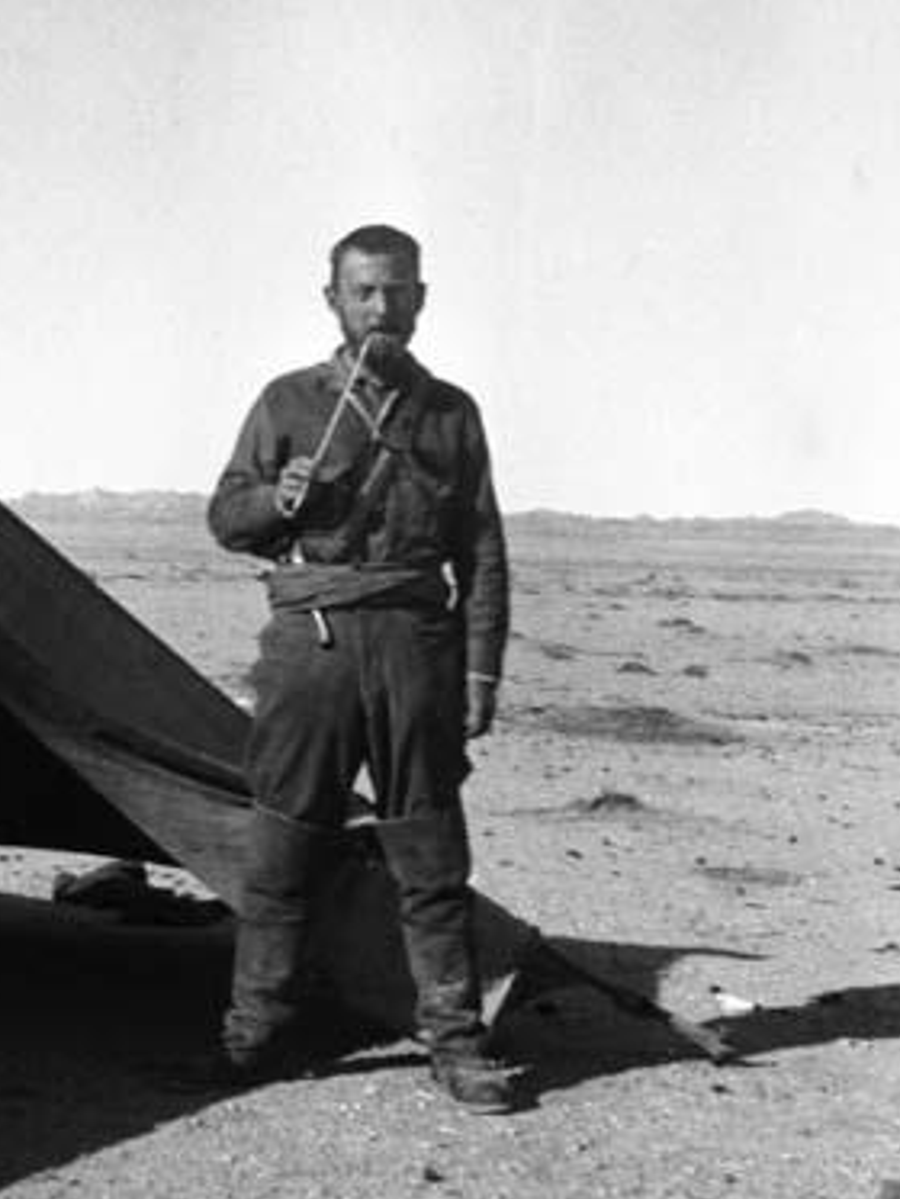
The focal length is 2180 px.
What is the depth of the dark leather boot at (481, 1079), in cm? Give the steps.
Opposite edges: (432, 1079), (520, 1079)
Physical span: about 23.8 cm
Span in pixels = 520 - 432 = 88 px
Distance from the camera = focal length * physical span / span in pixels = 2180 * 23.8 / 88 = 589.6 cm
